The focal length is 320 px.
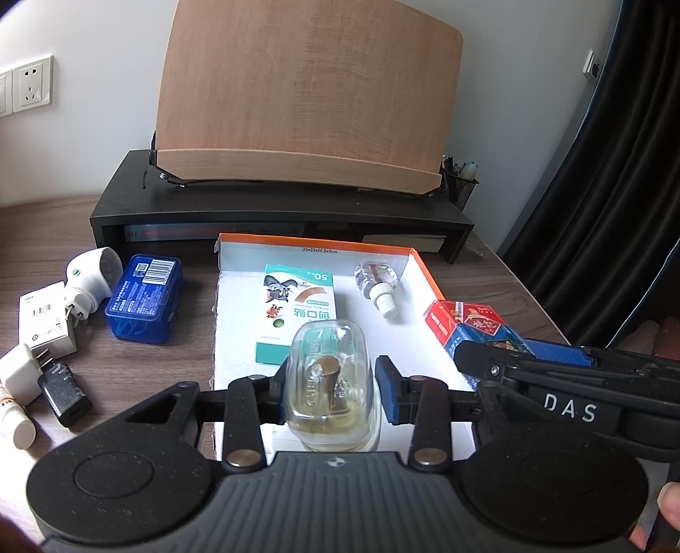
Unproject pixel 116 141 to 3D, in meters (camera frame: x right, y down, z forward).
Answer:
(-0.345, -0.233, 0.362)

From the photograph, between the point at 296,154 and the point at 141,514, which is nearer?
the point at 141,514

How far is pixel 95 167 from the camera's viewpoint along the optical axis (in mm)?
372

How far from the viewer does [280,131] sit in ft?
1.10

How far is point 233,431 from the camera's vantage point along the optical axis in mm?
71

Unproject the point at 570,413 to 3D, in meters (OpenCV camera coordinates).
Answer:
(0.076, 0.040, 0.077)

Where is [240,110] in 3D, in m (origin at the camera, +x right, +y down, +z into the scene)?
(-0.111, -0.204, 0.306)

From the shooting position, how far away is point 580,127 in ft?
1.84

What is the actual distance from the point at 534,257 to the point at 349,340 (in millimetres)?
875

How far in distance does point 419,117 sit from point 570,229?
0.57 m

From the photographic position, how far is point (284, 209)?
32.8 centimetres

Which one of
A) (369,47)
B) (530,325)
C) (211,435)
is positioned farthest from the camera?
(530,325)

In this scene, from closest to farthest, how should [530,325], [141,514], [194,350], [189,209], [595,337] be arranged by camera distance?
[141,514]
[194,350]
[189,209]
[530,325]
[595,337]

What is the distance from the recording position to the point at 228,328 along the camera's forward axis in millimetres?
288

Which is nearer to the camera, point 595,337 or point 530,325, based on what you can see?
point 530,325

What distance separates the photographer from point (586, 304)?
0.67 m

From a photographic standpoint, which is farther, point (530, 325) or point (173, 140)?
point (530, 325)

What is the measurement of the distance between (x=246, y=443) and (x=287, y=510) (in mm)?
25

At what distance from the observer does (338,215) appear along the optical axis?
353mm

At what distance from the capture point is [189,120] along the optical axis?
0.29 meters

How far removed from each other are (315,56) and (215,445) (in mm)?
411

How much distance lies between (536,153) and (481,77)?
31.2 cm

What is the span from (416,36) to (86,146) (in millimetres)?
519
